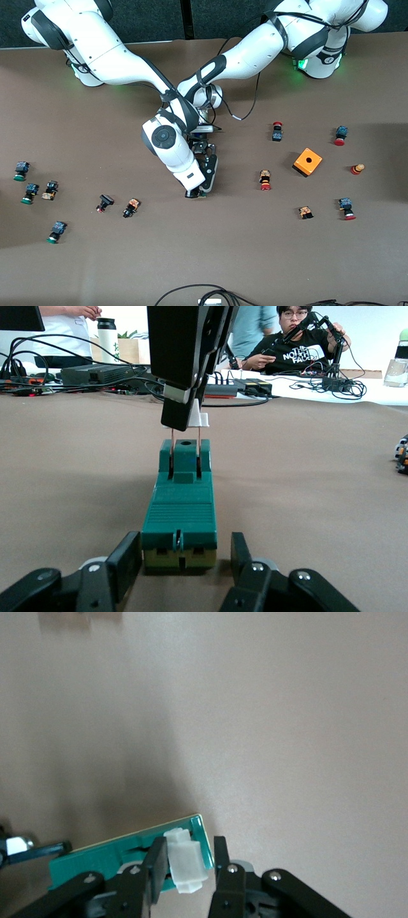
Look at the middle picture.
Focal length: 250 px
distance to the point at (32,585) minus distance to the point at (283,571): -2.1 inches.
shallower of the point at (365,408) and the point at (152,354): The point at (152,354).
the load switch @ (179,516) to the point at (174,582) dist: 1.5 inches.
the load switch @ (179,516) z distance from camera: 5.9 inches.
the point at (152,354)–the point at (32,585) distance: 5.3 inches.
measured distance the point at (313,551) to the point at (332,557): 0.5 inches.
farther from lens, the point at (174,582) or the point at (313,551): The point at (313,551).
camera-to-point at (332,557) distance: 6.4 inches.
